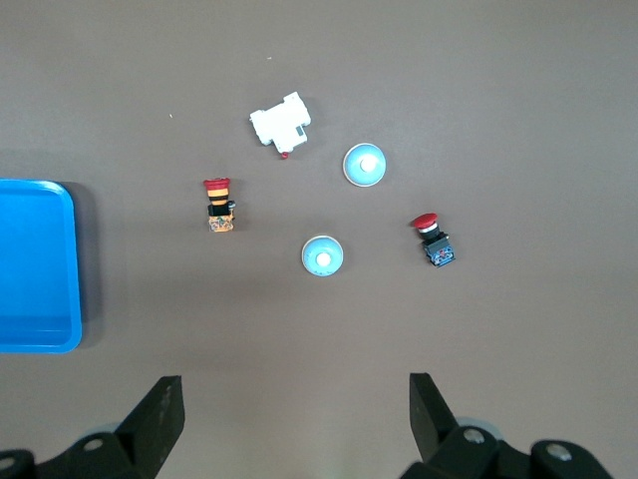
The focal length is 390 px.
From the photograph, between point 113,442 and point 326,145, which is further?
point 326,145

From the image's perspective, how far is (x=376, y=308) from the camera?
2.044 ft

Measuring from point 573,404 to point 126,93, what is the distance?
2.895 feet

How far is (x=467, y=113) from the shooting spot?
0.575 metres

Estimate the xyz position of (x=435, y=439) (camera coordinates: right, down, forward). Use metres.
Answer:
(0.034, 0.059, 0.114)

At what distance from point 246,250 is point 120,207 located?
20.2 centimetres

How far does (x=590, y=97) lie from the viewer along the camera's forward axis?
1.888 ft

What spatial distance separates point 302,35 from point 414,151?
233 mm

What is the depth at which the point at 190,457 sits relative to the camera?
0.657 m

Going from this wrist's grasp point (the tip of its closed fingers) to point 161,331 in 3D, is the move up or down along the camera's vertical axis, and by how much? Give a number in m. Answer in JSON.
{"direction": "down", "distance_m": 0.086}

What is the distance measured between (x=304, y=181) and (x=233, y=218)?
0.400 feet

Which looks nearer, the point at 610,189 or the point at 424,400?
the point at 424,400

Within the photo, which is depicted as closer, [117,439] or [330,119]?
[117,439]

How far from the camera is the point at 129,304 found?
60.9cm

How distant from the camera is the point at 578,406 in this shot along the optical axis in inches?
26.09

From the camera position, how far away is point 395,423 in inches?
25.88

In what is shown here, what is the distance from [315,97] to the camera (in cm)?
56.6

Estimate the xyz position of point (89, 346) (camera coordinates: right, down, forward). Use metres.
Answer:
(-0.375, 0.171, 0.618)

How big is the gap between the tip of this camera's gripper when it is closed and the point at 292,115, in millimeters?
442

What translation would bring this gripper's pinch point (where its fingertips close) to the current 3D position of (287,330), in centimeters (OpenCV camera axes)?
(-4.4, 8.5, 46.1)

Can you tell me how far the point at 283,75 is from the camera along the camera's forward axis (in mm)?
559

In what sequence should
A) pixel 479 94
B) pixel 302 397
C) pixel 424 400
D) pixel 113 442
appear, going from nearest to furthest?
pixel 113 442, pixel 424 400, pixel 479 94, pixel 302 397

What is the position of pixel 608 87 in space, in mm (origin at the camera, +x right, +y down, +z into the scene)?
(431, -231, 573)

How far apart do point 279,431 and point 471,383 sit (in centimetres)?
33.5

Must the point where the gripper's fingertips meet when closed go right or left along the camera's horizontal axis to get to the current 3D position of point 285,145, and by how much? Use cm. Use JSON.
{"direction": "left", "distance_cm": 3.9}

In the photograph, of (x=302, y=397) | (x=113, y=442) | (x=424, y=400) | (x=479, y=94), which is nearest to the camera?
(x=113, y=442)

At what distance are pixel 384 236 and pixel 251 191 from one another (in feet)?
0.708
